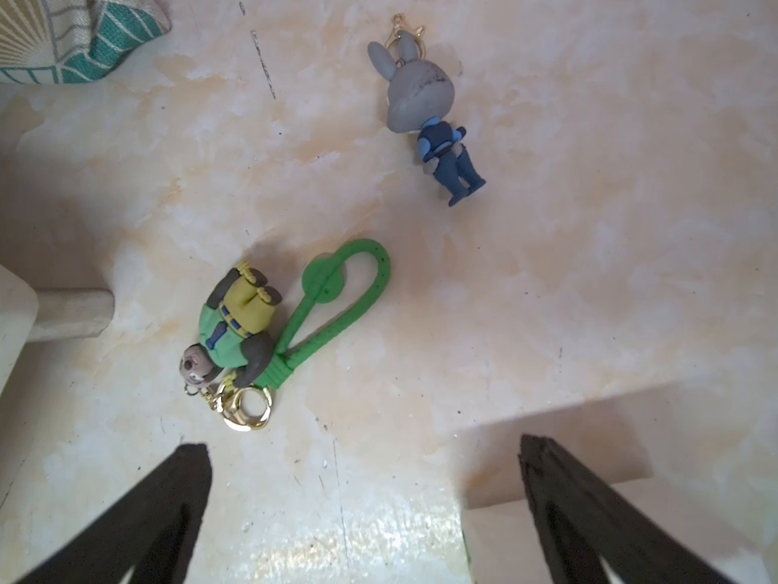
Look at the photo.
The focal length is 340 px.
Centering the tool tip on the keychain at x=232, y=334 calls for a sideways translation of 6.6cm to the left.
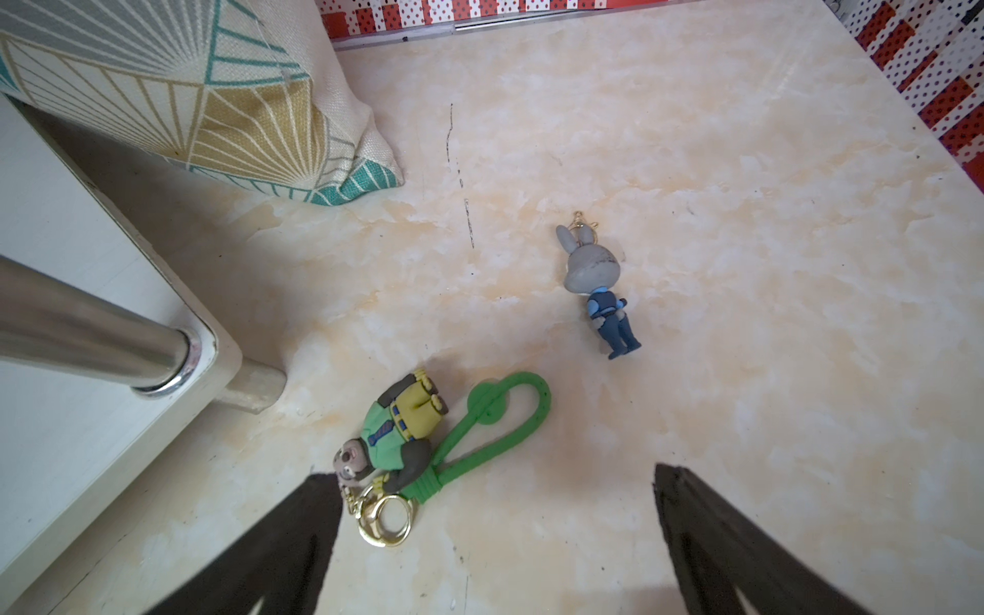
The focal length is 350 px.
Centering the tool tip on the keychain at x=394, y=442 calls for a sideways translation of 5.4cm to the left.
